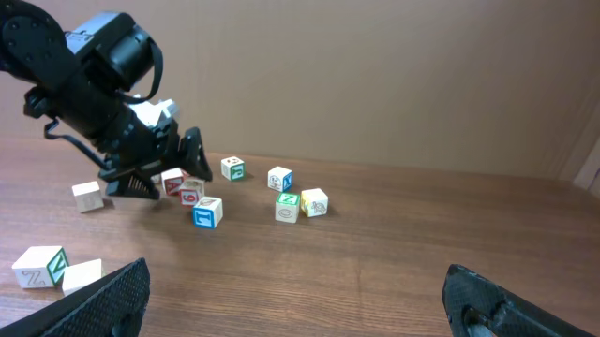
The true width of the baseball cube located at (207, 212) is 3.9 centimetres.
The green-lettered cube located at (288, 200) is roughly 3.5 centimetres across.
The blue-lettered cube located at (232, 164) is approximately 4.1 centimetres in width.
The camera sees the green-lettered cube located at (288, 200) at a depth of 43.2 centimetres.
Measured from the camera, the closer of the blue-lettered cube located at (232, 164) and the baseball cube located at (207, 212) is the baseball cube.
